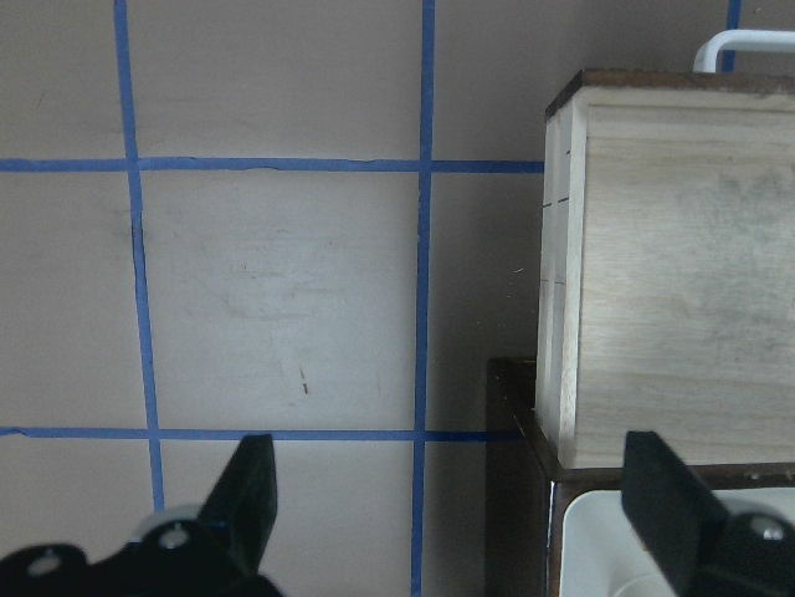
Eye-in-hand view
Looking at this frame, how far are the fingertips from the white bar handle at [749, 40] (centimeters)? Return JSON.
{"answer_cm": 31.5}
